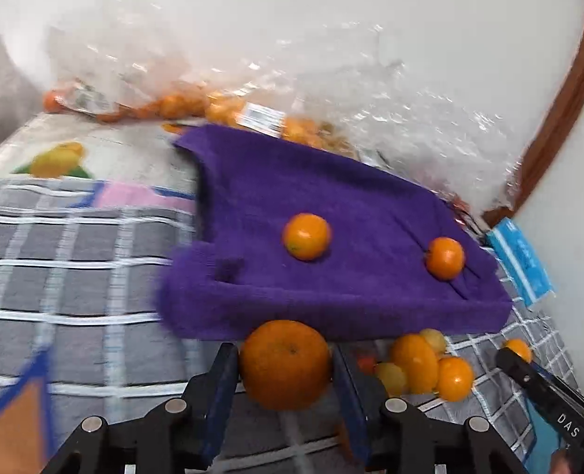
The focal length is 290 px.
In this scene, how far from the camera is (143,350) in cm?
12.0

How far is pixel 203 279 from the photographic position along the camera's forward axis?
0.400 ft

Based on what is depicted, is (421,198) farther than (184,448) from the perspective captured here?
Yes

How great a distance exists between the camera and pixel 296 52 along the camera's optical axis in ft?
1.102

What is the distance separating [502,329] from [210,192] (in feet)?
1.139

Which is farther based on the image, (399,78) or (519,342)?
(399,78)

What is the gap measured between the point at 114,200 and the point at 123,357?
0.126 m

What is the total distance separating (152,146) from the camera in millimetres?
265

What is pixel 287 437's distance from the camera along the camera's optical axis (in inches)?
4.40

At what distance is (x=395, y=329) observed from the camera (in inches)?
6.90

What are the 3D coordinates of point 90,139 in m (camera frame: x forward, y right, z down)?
(0.238, -0.210, -0.113)

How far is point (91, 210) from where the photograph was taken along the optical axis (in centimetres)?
17.2

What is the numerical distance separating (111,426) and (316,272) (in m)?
0.166

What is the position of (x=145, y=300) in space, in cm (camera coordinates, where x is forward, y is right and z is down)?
(14.0, -8.0, 3.3)

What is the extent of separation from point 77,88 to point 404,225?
16.65 inches

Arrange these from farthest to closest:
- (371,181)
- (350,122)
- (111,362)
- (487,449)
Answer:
(350,122), (371,181), (111,362), (487,449)

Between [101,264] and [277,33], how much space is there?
0.363 meters

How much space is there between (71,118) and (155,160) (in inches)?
6.74

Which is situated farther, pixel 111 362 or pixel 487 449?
pixel 111 362

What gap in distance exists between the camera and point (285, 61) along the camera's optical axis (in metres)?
0.344

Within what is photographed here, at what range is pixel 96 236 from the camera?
15.8 centimetres

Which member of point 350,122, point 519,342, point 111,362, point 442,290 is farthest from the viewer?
point 350,122

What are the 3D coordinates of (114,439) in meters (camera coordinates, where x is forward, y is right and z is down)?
(0.053, -0.050, 0.054)
